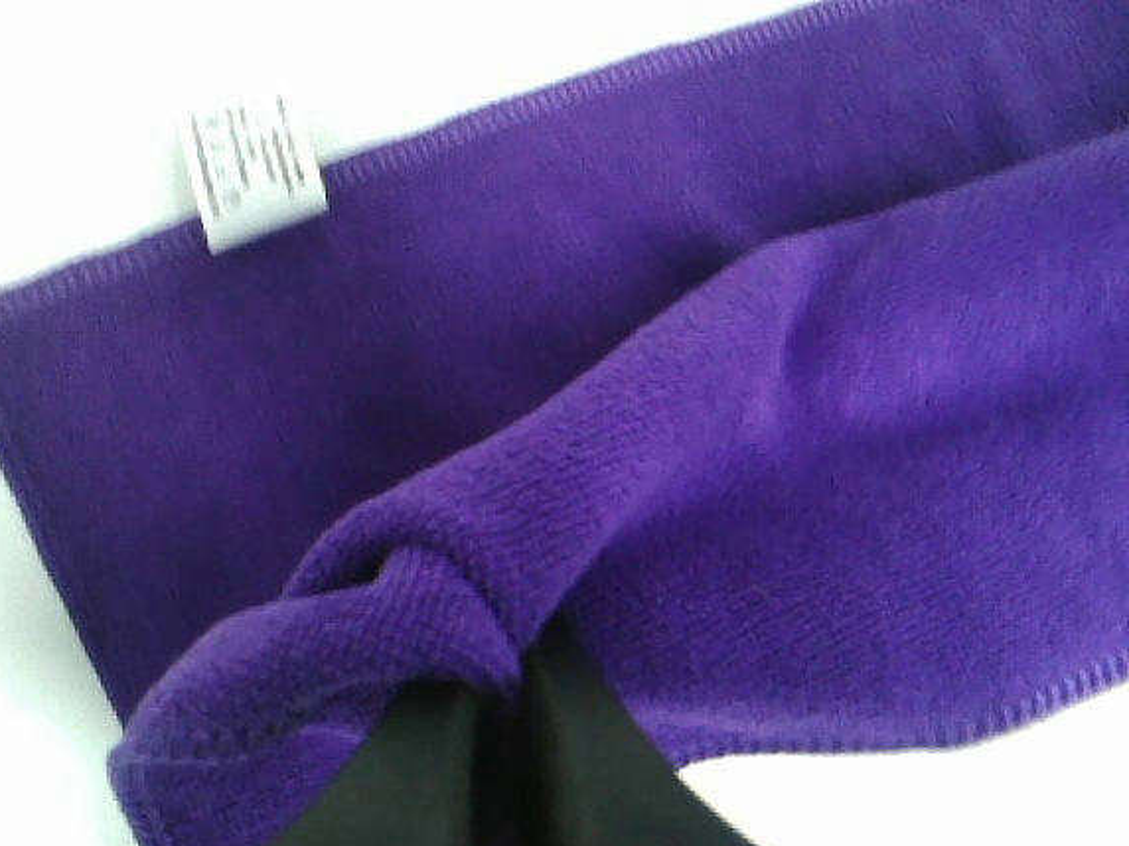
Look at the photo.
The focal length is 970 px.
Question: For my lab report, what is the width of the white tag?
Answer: 25mm

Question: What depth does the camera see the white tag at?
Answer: 200mm

